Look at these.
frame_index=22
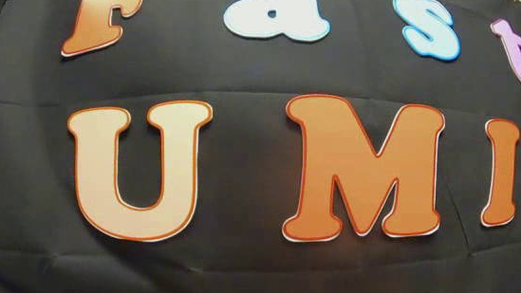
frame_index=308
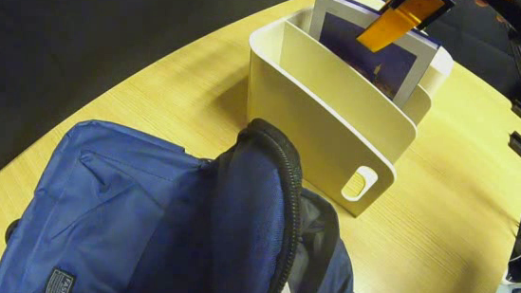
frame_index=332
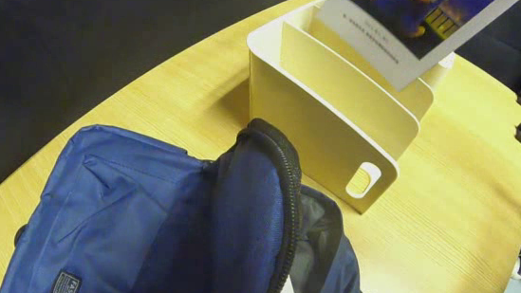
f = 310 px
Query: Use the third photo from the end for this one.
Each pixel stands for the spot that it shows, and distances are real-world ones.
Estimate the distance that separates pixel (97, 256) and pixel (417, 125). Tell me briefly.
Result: Estimated: 29 in.
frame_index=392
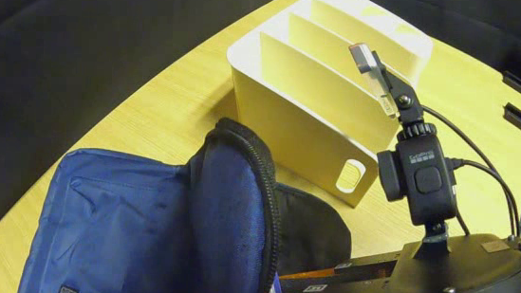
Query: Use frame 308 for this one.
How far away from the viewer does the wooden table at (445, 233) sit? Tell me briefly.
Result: 16 in or so.
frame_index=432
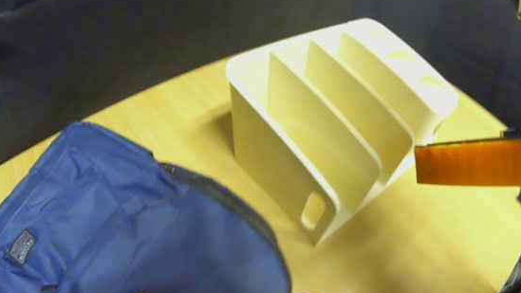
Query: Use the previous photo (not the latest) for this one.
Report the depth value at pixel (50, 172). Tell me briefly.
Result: Approximately 16 in.
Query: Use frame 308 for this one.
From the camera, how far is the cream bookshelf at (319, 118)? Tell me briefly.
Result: The cream bookshelf at (319, 118) sits about 13 in away.
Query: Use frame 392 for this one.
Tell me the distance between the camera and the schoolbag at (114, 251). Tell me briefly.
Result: Depth: 11 in.
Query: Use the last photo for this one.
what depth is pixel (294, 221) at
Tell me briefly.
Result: I'd say 16 in.
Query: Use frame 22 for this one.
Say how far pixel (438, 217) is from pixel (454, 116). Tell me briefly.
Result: It comes to 10 in.
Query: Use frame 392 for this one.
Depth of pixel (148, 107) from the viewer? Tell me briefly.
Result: 20 in or so.
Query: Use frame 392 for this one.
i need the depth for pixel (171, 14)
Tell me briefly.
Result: Looks like 19 in.
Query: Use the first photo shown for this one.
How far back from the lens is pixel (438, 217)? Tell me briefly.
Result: About 22 in.
